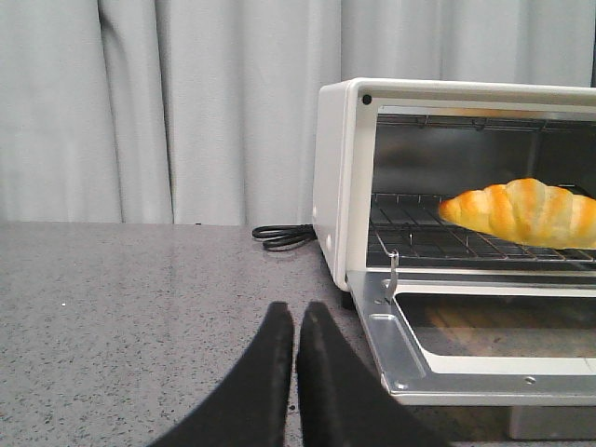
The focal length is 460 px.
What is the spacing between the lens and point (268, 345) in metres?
0.088

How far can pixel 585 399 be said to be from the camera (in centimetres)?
25.5

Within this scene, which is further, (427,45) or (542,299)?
(427,45)

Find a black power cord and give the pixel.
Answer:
(285, 236)

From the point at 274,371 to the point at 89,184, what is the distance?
0.660 m

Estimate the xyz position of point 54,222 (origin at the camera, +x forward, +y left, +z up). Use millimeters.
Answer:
(667, 351, -25)

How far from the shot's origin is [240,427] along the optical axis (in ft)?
0.208

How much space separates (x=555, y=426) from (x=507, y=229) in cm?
15.3

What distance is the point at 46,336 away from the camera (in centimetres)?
36.1

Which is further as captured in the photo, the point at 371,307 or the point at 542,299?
the point at 542,299

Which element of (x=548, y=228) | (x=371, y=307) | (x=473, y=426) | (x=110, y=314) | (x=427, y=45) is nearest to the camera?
(x=473, y=426)

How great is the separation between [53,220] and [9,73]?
8.35 inches

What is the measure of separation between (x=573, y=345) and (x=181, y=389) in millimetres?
308

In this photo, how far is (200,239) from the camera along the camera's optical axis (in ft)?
2.004

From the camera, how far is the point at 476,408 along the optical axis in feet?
0.952

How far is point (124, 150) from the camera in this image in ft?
2.189

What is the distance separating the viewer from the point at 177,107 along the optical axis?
64.6 cm

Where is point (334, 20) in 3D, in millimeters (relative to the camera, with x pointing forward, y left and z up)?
(641, -50, 255)
